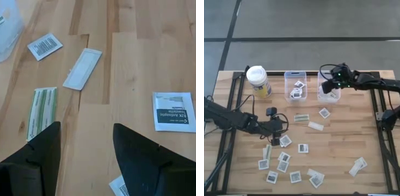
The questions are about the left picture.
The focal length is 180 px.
> Are my fingertips within 20in of the white strip at column 82, row 67?
1) Yes
2) No
1
> Is the greenish strip at column 41, row 111 on the gripper's right or left side?
1) left
2) right
1
> How much approach distance remains between the fingertips and the greenish strip at column 41, row 111?
1) 4in
2) 10in
3) 2in
4) 6in
4
